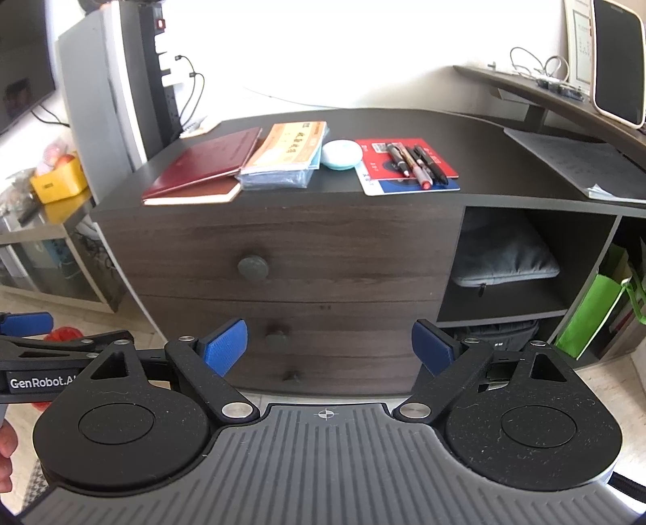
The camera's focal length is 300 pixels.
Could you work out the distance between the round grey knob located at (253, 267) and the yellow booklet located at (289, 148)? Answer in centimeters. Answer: 16.5
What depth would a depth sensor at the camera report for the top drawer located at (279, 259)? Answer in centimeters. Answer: 40.6
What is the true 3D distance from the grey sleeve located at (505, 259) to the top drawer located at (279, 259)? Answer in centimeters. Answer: 43.4
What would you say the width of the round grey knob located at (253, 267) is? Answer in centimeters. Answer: 4.5
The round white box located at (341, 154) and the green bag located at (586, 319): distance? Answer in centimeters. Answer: 76.9
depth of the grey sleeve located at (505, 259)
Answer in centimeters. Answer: 52.7
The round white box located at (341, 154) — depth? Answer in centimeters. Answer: 37.1
